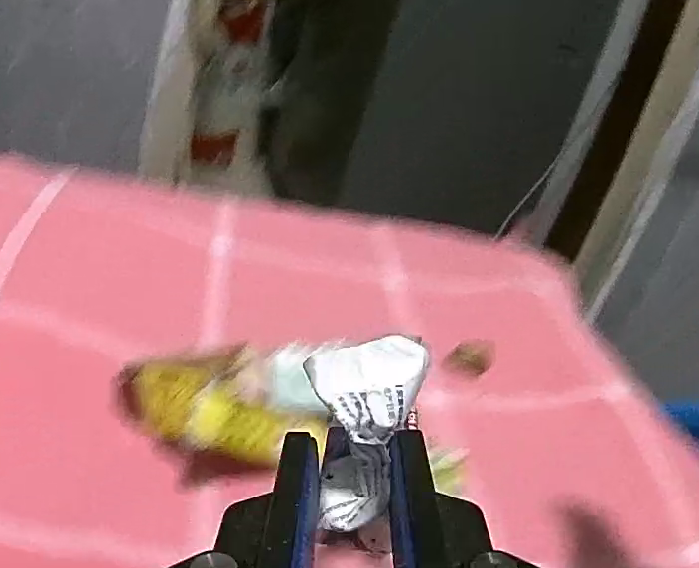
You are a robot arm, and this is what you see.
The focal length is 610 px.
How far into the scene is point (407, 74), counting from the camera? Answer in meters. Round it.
Looks like 1.07 meters.
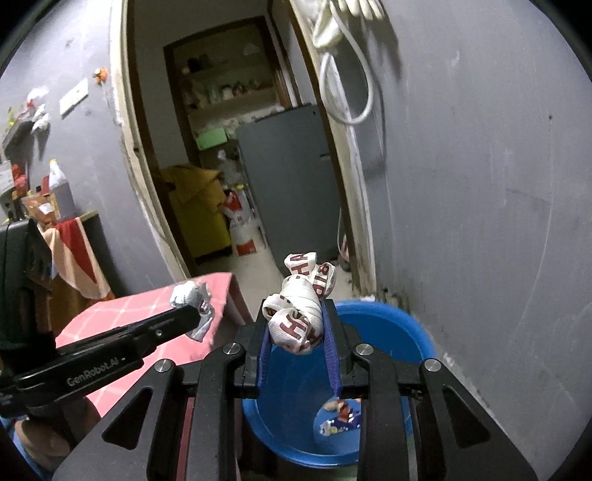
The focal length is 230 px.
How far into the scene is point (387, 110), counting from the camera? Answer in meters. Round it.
Looks like 0.57 meters.
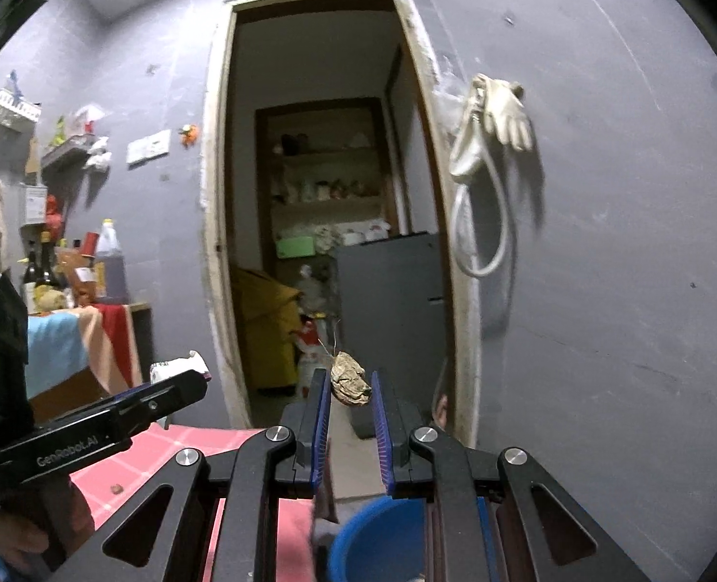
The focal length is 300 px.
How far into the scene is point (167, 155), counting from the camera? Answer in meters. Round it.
Looks like 0.71 meters.
